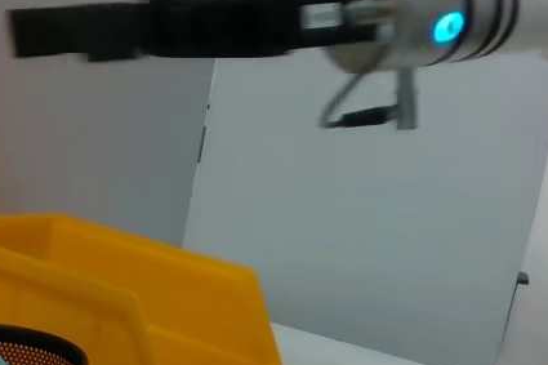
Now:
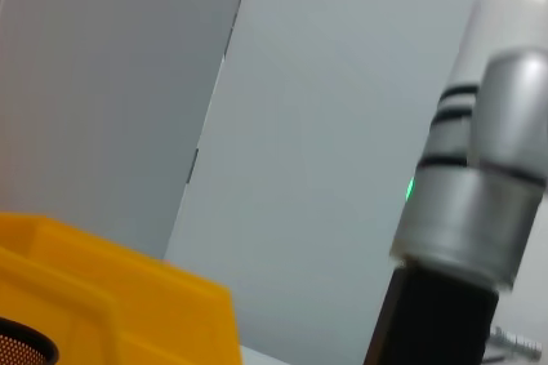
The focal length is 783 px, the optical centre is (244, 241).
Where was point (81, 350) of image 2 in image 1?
[110, 351]
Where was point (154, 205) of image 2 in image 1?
[166, 189]
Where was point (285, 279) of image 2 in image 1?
[308, 250]
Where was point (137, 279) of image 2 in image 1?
[159, 269]
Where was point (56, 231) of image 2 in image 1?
[70, 228]
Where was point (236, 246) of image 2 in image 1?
[255, 222]
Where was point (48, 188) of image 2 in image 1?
[57, 185]
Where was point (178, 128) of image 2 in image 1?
[183, 107]
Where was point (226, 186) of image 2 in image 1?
[238, 161]
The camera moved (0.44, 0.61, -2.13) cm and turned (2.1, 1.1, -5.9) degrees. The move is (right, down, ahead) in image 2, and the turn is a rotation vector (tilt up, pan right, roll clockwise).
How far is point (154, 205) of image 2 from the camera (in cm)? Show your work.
In image 1: (166, 189)
Lens distortion: small
With the camera's turn undone = (166, 189) rotated by (-2.1, -1.1, 5.9) degrees = (155, 209)
Shift in y = 209 − 205 = 4 px, too small to triangulate
Depth ≈ 87.7 cm
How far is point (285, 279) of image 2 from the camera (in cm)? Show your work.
In image 1: (308, 250)
Lens distortion: small
With the camera's turn undone = (308, 250) rotated by (-2.1, -1.1, 5.9) degrees = (290, 284)
Shift in x = 290 − 285 = 5 px, too small to triangulate
Depth ≈ 95.0 cm
